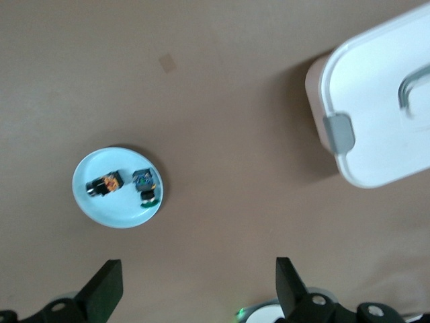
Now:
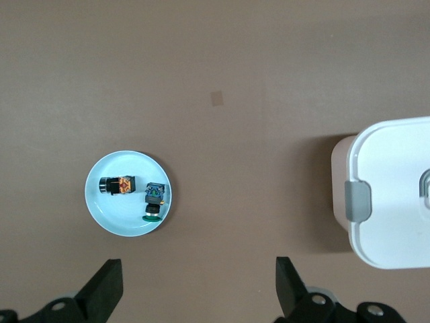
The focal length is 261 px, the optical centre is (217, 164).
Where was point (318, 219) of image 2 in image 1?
[307, 150]
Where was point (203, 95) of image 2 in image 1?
[152, 64]
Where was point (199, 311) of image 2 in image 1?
[224, 263]
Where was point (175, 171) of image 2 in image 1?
[154, 152]
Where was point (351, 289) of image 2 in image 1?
[353, 202]
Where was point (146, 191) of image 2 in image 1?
[134, 182]
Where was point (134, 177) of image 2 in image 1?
[117, 172]
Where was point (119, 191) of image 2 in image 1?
[108, 190]
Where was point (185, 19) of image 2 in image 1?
out of view
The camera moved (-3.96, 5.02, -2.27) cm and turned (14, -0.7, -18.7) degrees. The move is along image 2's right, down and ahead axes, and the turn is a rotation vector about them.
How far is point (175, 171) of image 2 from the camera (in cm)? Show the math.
In image 1: (154, 152)
Lens distortion: small
Corrected for the turn = (154, 152) rotated by (-14, 0.7, 18.7) degrees = (154, 196)
Parallax in y = 196 − 171 = 25 px
Pixels from centre = 196 − 164 = 32 px
Depth = (focal length × move down − pixels from centre × move ahead) / parallax = (261 × 5.02 − 32 × (-2.27)) / 25 = (1310.22 − (-72.64)) / 25 = 1382.86 / 25 = 55.3 cm
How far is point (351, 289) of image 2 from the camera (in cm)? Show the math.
In image 1: (353, 202)
Lens distortion: small
Corrected for the turn = (353, 202) rotated by (-14, 0.7, 18.7) degrees = (337, 318)
Parallax in y = 318 − 289 = 29 px
Pixels from centre = 318 − 164 = 154 px
Depth = (focal length × move down − pixels from centre × move ahead) / parallax = (261 × 5.02 − 154 × (-2.27)) / 29 = (1310.22 − (-349.58)) / 29 = 1659.8 / 29 = 57.2 cm
